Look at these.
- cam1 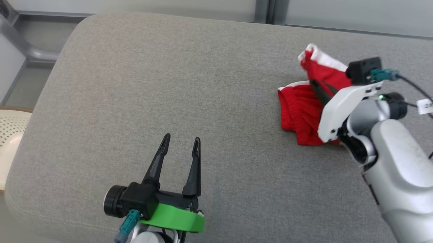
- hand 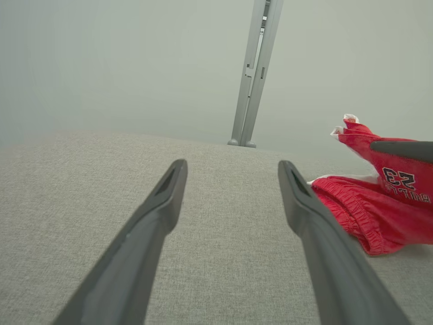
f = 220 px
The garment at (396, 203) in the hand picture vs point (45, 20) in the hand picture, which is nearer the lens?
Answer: garment at (396, 203) in the hand picture
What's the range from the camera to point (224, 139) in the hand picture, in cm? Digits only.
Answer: 82.0
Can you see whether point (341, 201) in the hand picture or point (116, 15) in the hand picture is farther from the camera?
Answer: point (116, 15) in the hand picture
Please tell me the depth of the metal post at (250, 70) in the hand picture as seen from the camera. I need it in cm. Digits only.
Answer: 69.5
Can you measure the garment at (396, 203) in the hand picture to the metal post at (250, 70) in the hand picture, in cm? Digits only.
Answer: 58.2
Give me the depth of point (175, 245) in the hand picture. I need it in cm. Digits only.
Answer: 24.5
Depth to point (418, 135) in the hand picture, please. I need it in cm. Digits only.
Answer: 80.0
